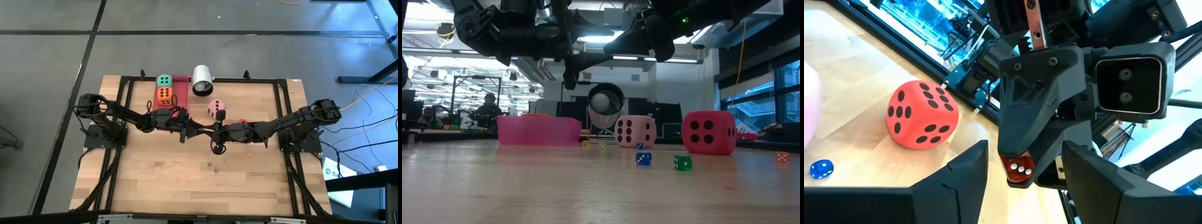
how far the small red die at column 1017, row 169 from gripper fingers
Tell me briefly. -> Estimated at 1.3 centimetres.
